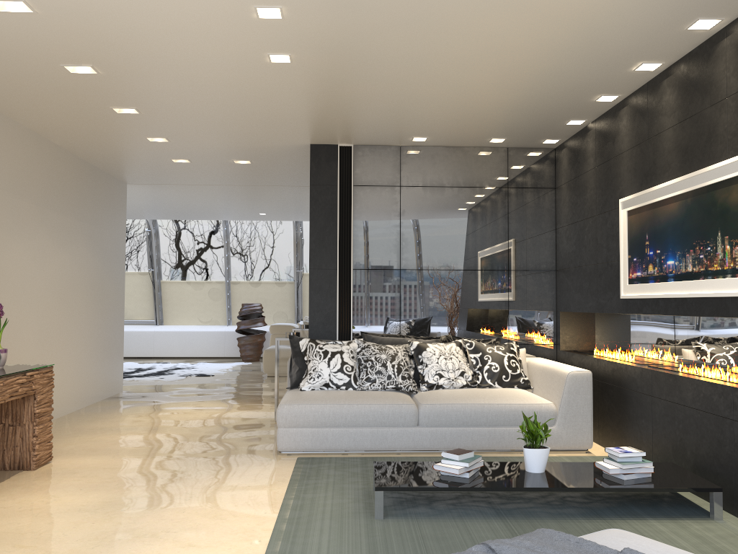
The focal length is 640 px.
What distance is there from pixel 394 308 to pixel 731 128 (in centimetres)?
366

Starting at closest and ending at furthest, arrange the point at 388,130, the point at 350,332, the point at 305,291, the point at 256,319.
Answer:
the point at 388,130 → the point at 350,332 → the point at 256,319 → the point at 305,291

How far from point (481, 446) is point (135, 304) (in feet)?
36.2

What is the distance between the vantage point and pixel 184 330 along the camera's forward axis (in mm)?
14033

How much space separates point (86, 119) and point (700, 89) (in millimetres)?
5015

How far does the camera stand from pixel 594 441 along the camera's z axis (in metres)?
5.74

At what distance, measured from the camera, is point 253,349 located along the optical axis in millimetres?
13431

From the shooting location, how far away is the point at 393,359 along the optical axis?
5827mm

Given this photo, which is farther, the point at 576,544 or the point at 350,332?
the point at 350,332

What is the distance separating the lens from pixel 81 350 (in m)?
7.43

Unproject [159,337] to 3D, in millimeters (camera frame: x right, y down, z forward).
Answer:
(-4583, 1333, 13989)

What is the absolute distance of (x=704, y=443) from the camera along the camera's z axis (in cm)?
401

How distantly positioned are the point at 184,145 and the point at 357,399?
338cm

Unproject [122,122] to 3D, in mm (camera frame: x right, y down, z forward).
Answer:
(-2286, -1432, 5918)

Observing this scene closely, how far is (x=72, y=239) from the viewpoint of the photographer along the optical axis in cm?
716

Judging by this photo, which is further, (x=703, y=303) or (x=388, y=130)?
(x=388, y=130)

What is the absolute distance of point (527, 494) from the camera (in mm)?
4112

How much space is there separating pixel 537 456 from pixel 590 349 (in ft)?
9.84

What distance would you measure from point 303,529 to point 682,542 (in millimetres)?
1979

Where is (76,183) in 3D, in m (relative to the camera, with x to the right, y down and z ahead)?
(-3.32, -1.06, 7.25)

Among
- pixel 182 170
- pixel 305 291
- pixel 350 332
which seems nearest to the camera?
pixel 350 332

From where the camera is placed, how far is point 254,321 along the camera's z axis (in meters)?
13.4

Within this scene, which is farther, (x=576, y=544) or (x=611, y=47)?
(x=611, y=47)
